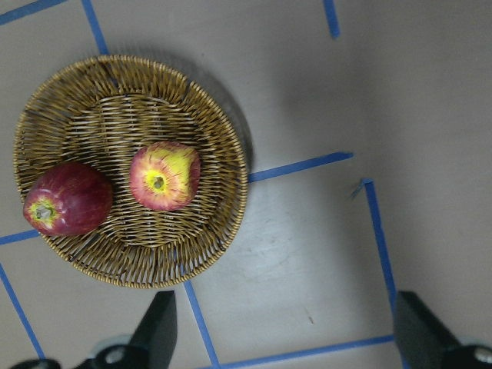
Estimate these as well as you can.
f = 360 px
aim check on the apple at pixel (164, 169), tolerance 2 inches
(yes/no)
no
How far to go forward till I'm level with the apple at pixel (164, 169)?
about 6.9 inches
